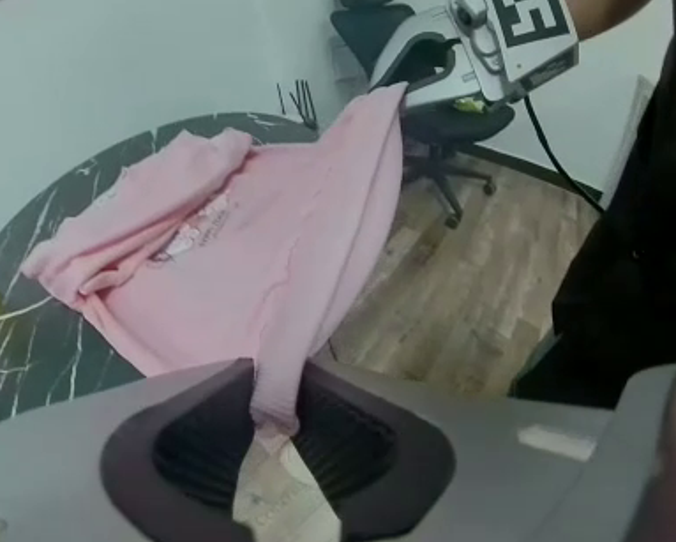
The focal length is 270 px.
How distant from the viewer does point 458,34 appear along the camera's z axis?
0.190 metres

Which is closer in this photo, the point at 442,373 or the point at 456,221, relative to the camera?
the point at 442,373

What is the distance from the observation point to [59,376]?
6.62 inches

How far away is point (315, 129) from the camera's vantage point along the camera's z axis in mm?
1174

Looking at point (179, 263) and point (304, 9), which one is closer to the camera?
point (179, 263)

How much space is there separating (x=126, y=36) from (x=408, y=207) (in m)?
1.462

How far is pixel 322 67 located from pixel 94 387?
1655mm

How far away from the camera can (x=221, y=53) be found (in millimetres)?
847

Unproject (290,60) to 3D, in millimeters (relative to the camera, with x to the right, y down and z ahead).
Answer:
(-189, -1063, 1095)

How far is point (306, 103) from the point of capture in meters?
1.135

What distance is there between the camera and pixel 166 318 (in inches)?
8.39

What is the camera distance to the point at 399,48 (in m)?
0.218

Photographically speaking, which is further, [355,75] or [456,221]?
[355,75]

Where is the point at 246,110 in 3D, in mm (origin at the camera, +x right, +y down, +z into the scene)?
(-423, -794, 1109)

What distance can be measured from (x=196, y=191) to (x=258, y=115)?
34.0 centimetres

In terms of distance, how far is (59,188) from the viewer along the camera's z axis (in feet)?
1.330

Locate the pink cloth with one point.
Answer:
(242, 244)

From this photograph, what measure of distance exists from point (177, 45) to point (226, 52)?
0.798 feet
